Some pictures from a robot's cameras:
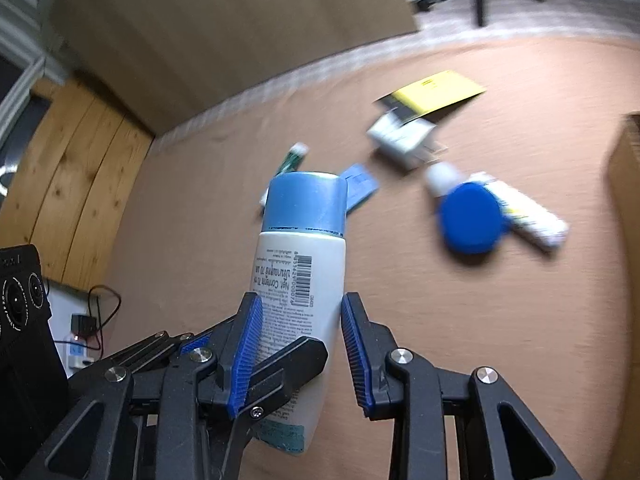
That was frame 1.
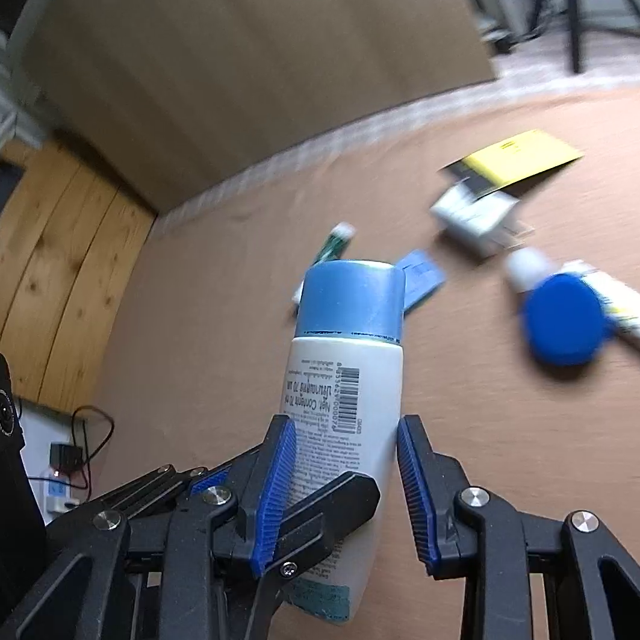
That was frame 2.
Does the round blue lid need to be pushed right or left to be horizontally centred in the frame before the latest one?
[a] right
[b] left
b
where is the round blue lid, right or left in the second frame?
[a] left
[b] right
b
